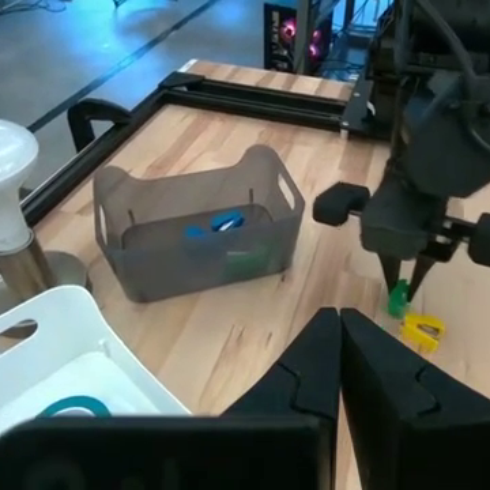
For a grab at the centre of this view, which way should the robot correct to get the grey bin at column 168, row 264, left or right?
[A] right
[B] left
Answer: B
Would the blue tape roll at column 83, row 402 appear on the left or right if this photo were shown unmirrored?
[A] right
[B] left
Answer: B
